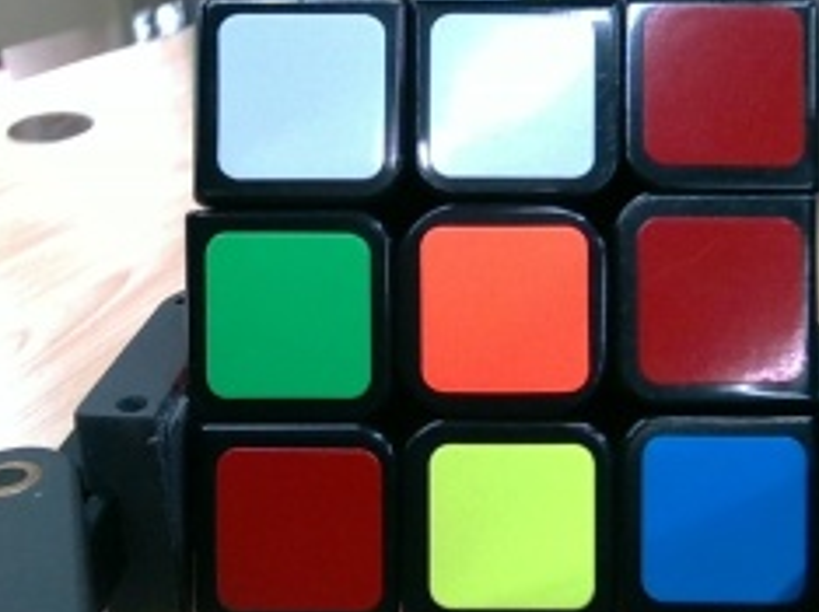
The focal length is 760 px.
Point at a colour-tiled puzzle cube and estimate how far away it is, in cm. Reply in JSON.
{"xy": [502, 229], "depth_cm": 7.6}
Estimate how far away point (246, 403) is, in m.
0.08
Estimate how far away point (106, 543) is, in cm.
7.3
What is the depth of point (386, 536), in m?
0.08
